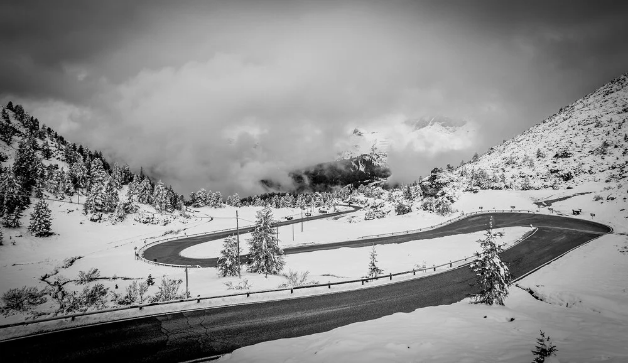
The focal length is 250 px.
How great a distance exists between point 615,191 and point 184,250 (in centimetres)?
9582

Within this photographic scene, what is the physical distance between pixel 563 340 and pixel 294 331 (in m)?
11.5

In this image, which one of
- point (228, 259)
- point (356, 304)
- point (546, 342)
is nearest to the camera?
point (546, 342)

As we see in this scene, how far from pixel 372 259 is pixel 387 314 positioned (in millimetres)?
9569

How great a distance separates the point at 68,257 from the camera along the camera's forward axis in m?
49.5

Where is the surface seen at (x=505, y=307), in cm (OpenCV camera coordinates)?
(1094, 720, 1424)

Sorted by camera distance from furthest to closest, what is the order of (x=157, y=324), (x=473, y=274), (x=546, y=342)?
1. (x=473, y=274)
2. (x=157, y=324)
3. (x=546, y=342)

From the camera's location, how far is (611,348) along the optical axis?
892 centimetres

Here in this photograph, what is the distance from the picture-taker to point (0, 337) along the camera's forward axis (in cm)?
1077

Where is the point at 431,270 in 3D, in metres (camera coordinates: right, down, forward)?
(12.85, 9.75, 27.33)

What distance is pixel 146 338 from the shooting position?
1136 cm

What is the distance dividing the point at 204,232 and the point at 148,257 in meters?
26.2

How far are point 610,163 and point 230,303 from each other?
119062 mm

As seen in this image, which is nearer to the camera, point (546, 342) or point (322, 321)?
point (546, 342)

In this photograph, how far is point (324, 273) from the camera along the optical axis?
105ft

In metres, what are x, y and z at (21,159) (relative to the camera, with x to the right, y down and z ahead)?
(-81.77, -6.22, 69.50)

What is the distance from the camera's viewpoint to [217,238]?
218 ft

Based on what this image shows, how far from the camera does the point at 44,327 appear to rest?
38.2 feet

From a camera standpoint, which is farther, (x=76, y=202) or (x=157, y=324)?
(x=76, y=202)

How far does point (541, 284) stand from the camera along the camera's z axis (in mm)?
21672

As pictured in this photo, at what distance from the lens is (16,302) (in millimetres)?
15297

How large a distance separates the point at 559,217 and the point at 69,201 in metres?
128

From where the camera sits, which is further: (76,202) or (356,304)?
(76,202)
